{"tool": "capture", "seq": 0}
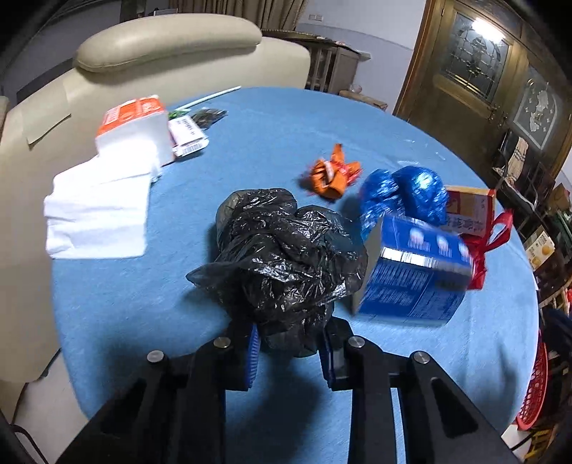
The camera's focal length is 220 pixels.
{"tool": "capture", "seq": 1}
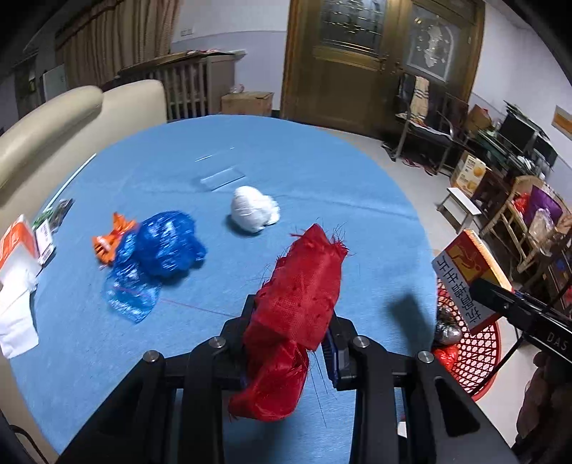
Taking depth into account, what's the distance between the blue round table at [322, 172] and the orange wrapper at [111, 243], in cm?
37.6
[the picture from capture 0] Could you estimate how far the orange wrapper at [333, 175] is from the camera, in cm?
22.1
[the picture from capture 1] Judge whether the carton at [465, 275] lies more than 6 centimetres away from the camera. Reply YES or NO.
YES
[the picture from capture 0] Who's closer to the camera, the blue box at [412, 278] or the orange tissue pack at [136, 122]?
blue box
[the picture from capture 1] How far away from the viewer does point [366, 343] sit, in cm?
7.6
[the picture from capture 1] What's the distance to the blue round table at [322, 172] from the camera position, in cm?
40.1
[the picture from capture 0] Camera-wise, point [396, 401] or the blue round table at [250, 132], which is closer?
point [396, 401]
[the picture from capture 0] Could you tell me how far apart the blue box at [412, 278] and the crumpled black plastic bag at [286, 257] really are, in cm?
8.3
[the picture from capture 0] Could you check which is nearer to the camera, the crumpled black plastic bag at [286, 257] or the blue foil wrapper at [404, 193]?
crumpled black plastic bag
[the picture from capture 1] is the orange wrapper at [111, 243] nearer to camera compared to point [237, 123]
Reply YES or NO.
YES
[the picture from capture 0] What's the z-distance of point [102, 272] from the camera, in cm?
13.7
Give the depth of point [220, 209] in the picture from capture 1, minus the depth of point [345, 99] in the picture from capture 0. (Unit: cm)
-26.8
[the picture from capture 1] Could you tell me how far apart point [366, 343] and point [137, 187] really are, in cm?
43.4
